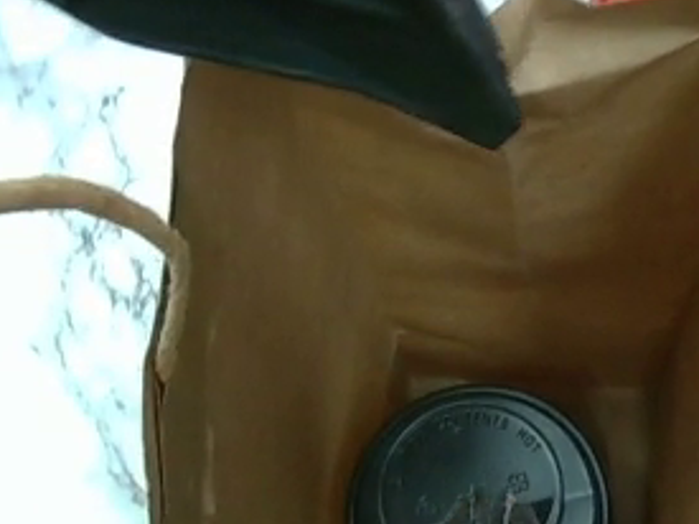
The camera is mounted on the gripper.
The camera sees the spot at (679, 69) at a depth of 0.208 m.
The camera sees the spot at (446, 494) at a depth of 0.324 m.
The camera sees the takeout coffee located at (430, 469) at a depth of 0.328 m.
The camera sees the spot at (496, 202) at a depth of 0.276 m.
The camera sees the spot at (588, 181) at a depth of 0.257 m.
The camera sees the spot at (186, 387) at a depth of 0.203 m.
